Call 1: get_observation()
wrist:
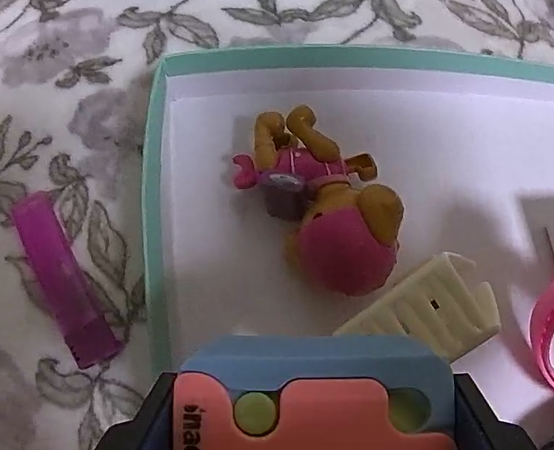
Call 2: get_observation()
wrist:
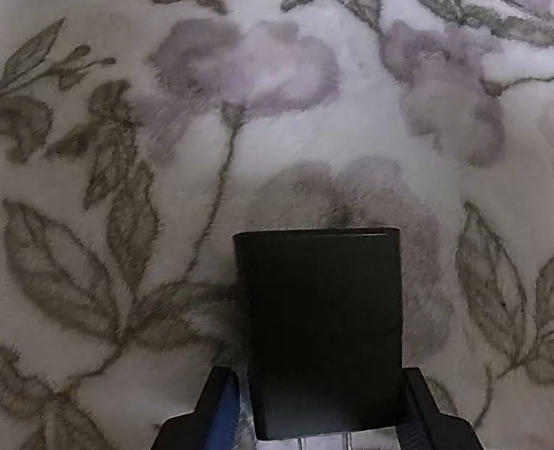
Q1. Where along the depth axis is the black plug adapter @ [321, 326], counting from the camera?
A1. 10.4 centimeters

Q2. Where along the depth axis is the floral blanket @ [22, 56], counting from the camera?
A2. 14.7 centimeters

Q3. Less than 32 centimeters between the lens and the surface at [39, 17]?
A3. Yes

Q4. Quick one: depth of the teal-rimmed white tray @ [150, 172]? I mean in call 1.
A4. 17.0 centimeters

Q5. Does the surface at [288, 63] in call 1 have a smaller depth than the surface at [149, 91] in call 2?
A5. No

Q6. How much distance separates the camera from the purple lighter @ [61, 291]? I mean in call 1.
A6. 17.0 centimeters

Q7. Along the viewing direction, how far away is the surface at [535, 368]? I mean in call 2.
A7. 13.5 centimeters

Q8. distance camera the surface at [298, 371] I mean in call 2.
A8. 10.3 centimeters

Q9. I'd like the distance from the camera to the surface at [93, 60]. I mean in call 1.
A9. 22.1 centimeters

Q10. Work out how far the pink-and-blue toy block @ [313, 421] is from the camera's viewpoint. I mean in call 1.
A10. 9.8 centimeters

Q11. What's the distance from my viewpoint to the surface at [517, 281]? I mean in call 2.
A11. 14.3 centimeters

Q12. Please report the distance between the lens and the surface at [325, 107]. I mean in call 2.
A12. 15.2 centimeters

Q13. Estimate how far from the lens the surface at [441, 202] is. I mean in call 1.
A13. 20.3 centimeters

